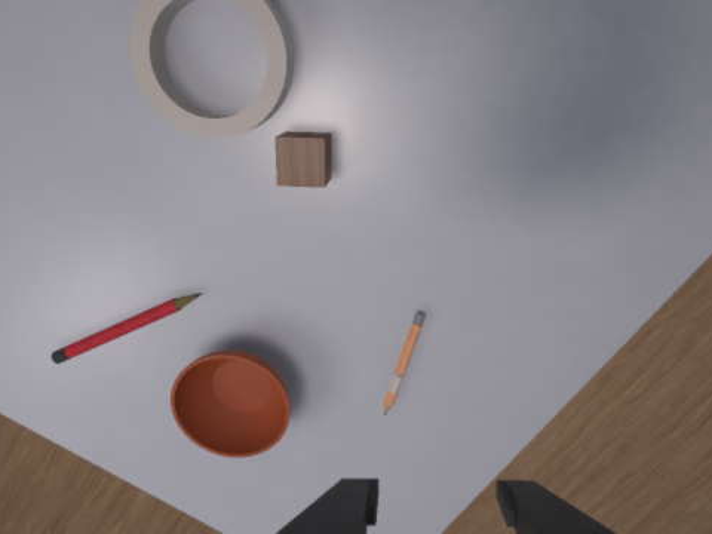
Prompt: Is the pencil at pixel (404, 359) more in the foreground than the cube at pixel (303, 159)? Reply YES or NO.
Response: NO.

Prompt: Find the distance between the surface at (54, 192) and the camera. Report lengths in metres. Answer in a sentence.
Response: The surface at (54, 192) lies at roughly 0.425 m from the camera.

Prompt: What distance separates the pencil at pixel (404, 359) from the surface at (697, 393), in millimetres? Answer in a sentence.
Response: The pencil at pixel (404, 359) and the surface at (697, 393) are 1219 mm apart.

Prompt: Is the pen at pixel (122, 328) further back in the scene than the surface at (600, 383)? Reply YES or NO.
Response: NO.

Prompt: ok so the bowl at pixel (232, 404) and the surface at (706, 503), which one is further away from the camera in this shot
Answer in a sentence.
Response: For the bowl at pixel (232, 404) versus the surface at (706, 503), the deeper object is the surface at (706, 503).

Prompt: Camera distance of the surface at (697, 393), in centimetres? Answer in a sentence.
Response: The estimated depth of the surface at (697, 393) from the camera is 131.5 cm.

